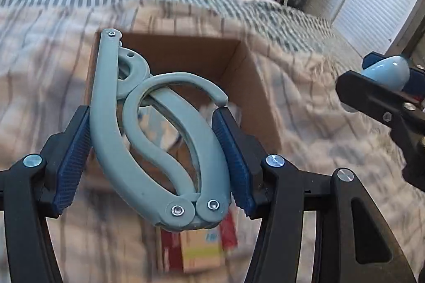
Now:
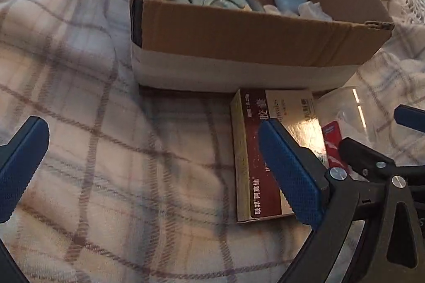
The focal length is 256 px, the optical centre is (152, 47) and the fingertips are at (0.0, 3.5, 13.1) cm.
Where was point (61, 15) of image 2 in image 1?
[29, 139]
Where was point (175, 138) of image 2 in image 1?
[114, 222]
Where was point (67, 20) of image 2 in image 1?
[35, 143]
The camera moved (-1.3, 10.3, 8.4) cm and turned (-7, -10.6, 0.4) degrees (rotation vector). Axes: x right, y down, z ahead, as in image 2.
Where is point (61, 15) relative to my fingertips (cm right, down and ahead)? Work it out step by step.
Same point in image 1: (29, 139)
Lens distortion: too large to triangulate
Estimated depth ≈ 21.1 cm
Right of the camera ≈ -7.8 cm
Down from the camera ≈ -2.7 cm
Offset = (right, down, depth) − fingertips = (-7.8, -2.7, 21.1) − (0.0, 3.5, 13.1) = (-7.8, -6.2, 8.0) cm
Would closing now pinch that exact spot? no
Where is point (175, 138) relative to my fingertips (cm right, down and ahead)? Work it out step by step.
Same point in image 1: (114, 222)
Lens distortion: too large to triangulate
Estimated depth ≈ 19.1 cm
Right of the camera ≈ 1.8 cm
Down from the camera ≈ 7.2 cm
Offset = (right, down, depth) − fingertips = (1.8, 7.2, 19.1) − (0.0, 3.5, 13.1) = (1.8, 3.7, 6.0) cm
Would closing now pinch that exact spot? no
